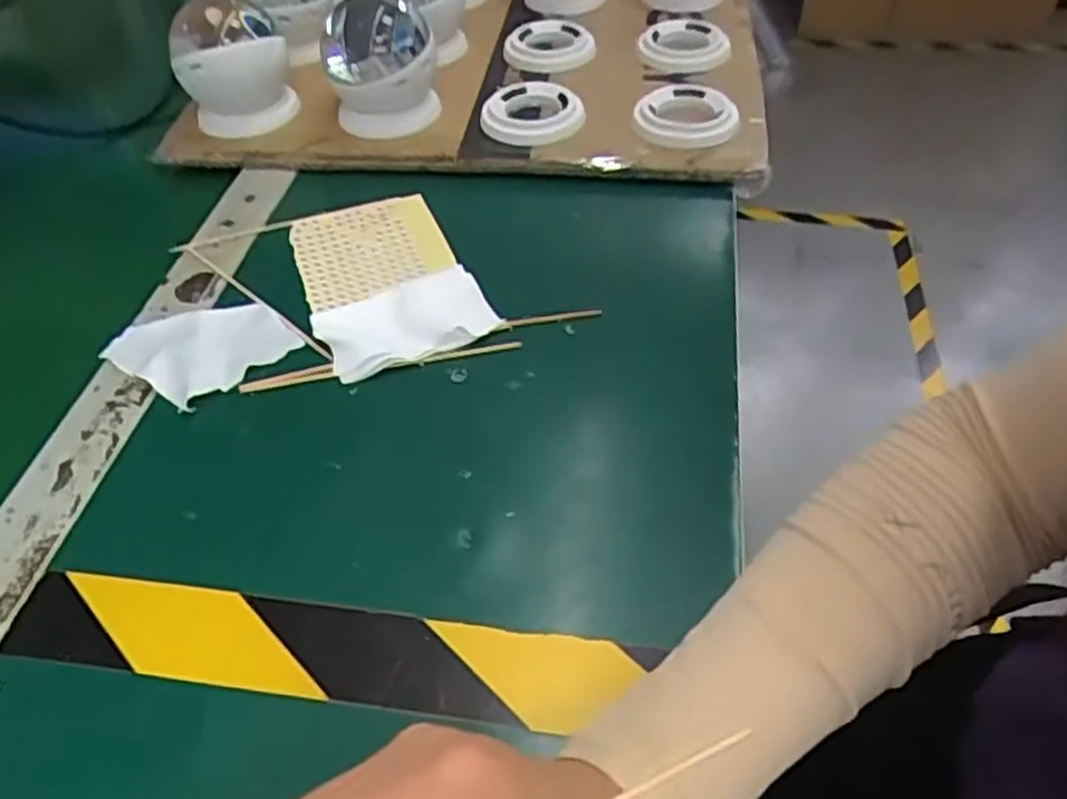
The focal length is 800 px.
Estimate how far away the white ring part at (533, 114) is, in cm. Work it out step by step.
Edges: (479, 116), (586, 115)
True size ~ 7.3 cm
Size in the image = sqrt((586 - 479)**2 + (116 - 115)**2) = 107 px
Distance = focal length * true size / size in the image = 800 * 7.3 / 107 = 54.6 cm
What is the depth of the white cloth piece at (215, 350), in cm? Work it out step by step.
Edges: (100, 356), (304, 344)
True size ~ 11.0 cm
Size in the image = sqrt((304 - 100)**2 + (356 - 344)**2) = 204 px
Distance = focal length * true size / size in the image = 800 * 11.0 / 204 = 43.1 cm
